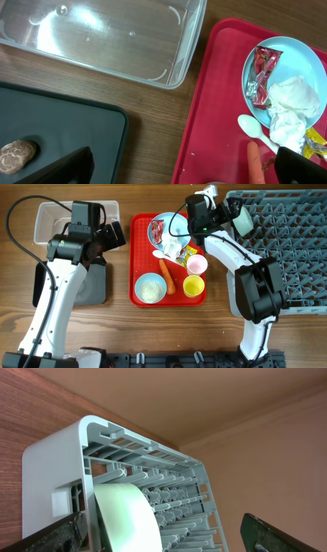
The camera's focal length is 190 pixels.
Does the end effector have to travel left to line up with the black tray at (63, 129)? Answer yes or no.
yes
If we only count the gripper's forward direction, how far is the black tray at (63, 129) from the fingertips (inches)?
6 inches
